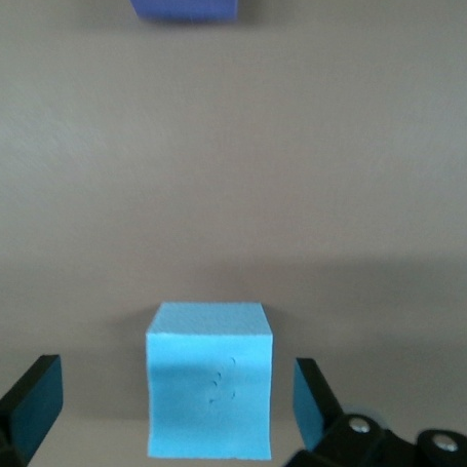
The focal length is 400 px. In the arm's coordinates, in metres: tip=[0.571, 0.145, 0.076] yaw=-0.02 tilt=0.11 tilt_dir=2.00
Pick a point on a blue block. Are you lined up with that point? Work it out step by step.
Blue block: at (208, 349)
Where the gripper would land: (186, 350)
Offset right in the image ≈ 0.010 m
Offset up in the image ≈ 0.000 m
Image right, in the arm's axes = (cos(yaw), sin(yaw)) = (cos(-0.02), sin(-0.02)) = (1.000, -0.020)
Image up, in the arm's axes = (-sin(yaw), cos(yaw)) = (0.020, 1.000)
Move = offset right · image right + offset up · image up = 0.010 · (1.000, -0.020) + 0.000 · (0.020, 1.000) = (0.010, 0.000) m
Goal = tip + move = (0.571, 0.145) + (0.010, 0.000) = (0.581, 0.145) m
Distance to move = √(0.010² + 0.000²) = 0.010 m
Lined up (within 0.02 m)? 0.010 < 0.02, so yes
